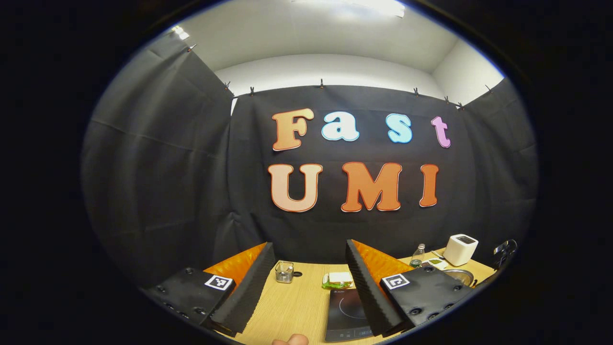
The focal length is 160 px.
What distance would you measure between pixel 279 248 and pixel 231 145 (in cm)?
82.3

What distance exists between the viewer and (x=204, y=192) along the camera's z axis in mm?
667

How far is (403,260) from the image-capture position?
611mm

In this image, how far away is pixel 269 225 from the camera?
2.828 ft

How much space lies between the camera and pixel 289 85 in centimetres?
103.1

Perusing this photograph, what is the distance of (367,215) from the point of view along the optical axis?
76.9 centimetres

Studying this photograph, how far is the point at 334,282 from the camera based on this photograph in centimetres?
47.6

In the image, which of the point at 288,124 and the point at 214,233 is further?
the point at 288,124

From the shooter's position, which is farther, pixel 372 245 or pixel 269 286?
pixel 372 245

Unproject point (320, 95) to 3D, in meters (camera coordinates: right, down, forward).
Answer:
(0.097, -0.626, 0.927)

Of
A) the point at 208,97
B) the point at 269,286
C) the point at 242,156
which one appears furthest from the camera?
the point at 242,156

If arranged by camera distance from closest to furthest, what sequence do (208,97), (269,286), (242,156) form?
1. (269,286)
2. (208,97)
3. (242,156)

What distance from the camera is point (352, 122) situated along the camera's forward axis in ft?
2.80

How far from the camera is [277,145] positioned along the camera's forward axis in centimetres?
91.4

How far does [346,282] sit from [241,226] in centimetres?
72.2

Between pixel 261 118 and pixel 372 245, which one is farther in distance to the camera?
pixel 261 118

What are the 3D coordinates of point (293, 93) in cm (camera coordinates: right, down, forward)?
(-9.3, -66.5, 96.2)

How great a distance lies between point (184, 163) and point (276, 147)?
548 mm

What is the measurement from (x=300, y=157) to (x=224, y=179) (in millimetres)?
505

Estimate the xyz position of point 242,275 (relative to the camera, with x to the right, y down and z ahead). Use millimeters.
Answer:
(-44, 79, 77)

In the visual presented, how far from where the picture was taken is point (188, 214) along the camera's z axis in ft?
1.73

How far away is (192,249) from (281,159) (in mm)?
755

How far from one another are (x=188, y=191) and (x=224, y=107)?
27.05 inches
